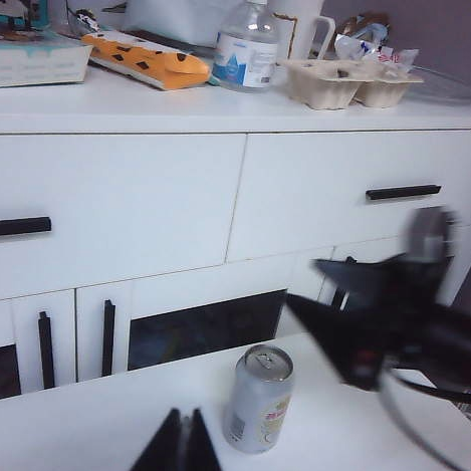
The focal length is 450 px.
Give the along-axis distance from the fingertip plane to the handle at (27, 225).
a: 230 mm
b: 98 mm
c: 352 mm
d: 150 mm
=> c
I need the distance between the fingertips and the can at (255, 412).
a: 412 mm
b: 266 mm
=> a
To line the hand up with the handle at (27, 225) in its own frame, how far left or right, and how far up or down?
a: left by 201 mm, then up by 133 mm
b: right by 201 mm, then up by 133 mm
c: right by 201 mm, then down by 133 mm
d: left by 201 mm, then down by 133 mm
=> d
